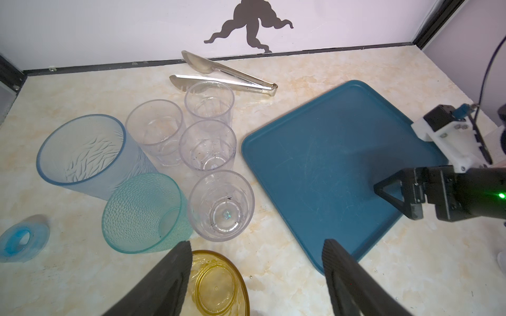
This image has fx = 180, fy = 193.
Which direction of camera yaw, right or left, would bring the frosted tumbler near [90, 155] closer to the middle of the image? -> Left
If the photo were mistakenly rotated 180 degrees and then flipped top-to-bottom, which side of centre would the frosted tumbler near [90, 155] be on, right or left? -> Right
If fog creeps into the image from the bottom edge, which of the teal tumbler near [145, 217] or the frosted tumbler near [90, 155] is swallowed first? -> The teal tumbler
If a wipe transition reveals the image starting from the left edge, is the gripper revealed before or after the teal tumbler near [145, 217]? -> After
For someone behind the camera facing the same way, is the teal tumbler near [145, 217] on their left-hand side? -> Yes
